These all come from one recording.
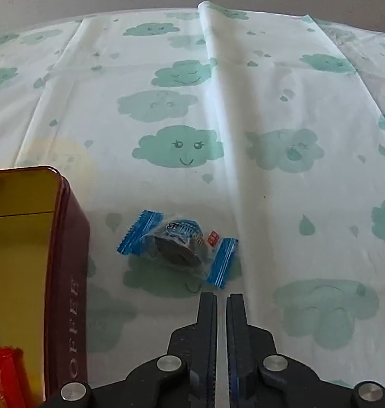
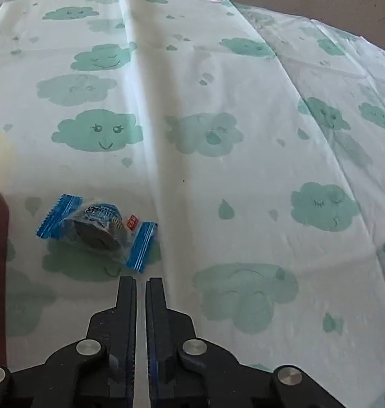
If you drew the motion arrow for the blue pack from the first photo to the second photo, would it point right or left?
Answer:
Left.
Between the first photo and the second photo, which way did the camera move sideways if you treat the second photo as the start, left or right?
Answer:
Left.
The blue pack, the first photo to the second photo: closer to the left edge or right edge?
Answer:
Left edge.
